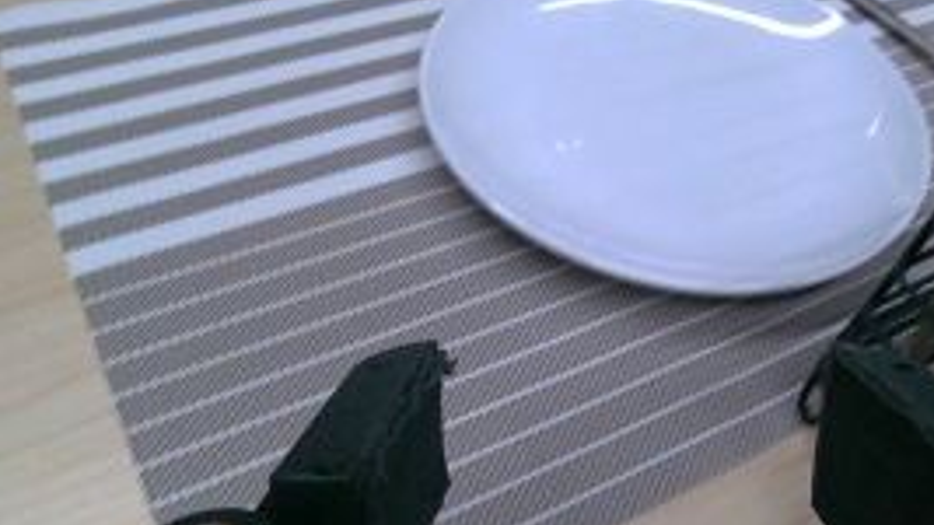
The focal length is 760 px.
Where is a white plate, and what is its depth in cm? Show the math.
Position in the image: (676, 110)
Endpoints: (421, 57), (927, 183)
Size in pixels = √((927 - 421)² + (183 - 57)²) = 521 px
Real size ≈ 19.8 cm
Distance from the camera = focal length · real size / size in pixels = 760 · 19.8 / 521 = 28.9 cm
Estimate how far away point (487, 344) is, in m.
0.244
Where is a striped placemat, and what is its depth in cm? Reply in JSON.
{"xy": [229, 169], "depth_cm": 27.3}
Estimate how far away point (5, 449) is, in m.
0.209
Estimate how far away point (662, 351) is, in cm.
25.0
